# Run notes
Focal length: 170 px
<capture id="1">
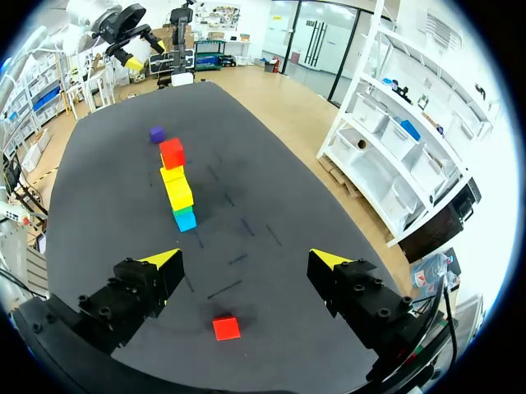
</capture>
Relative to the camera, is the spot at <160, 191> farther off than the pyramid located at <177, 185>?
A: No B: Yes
B
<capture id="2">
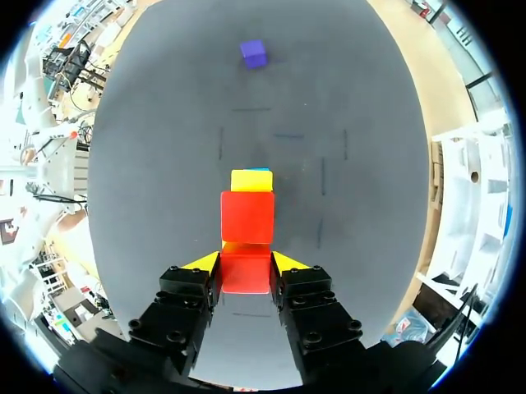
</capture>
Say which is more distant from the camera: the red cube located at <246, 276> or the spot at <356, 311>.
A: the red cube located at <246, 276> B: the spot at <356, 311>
B
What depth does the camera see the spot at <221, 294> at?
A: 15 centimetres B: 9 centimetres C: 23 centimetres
C
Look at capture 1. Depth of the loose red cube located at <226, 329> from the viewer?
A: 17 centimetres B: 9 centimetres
A
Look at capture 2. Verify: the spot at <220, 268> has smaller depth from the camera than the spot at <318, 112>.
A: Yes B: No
A
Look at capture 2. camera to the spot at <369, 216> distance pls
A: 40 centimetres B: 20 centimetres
B
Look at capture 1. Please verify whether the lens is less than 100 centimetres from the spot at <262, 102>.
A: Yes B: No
B
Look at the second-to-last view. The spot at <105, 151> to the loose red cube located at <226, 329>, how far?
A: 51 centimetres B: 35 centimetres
A
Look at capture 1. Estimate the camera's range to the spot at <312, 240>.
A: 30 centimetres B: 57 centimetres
A
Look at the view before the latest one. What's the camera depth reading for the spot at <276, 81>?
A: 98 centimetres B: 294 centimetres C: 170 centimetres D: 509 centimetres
B
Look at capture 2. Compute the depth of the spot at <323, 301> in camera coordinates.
6 centimetres
